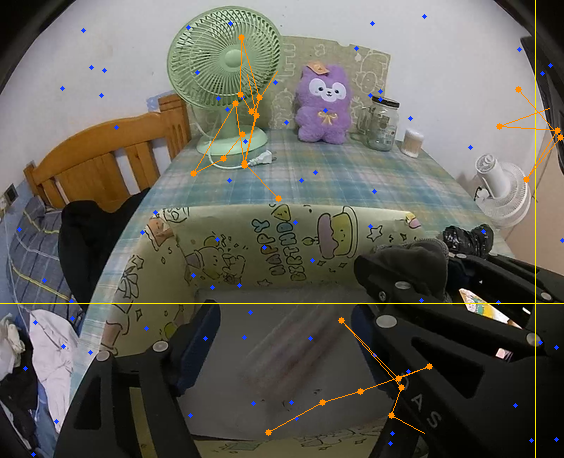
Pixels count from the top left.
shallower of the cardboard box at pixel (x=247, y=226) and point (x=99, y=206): The cardboard box at pixel (x=247, y=226)
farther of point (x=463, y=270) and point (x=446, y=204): Point (x=446, y=204)
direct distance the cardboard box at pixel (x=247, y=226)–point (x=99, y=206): 86 cm
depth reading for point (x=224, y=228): 14 cm
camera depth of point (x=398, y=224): 14 cm
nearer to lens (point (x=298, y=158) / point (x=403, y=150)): Point (x=298, y=158)
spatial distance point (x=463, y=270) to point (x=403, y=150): 54 cm
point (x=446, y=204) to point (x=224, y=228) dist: 41 cm
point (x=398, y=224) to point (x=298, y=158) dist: 32 cm
